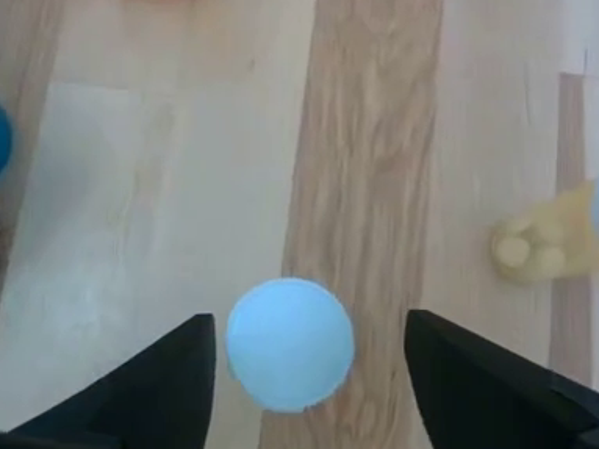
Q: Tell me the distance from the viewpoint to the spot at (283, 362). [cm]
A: roughly 10 centimetres
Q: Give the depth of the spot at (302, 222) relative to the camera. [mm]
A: roughly 170 millimetres
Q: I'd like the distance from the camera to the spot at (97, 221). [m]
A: roughly 0.16 metres
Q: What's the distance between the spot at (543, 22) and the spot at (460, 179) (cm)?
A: roughly 7 centimetres
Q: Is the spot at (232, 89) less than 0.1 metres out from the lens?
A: no
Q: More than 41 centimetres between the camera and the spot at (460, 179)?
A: no
